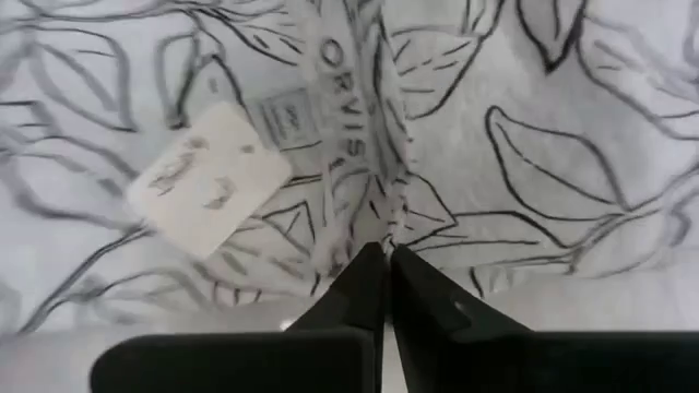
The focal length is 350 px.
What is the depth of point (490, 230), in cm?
13.2
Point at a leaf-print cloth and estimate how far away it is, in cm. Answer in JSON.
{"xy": [549, 154], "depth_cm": 12.9}
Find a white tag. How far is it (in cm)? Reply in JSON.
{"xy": [216, 175], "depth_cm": 13.0}
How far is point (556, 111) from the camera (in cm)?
12.8
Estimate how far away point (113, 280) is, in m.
0.129
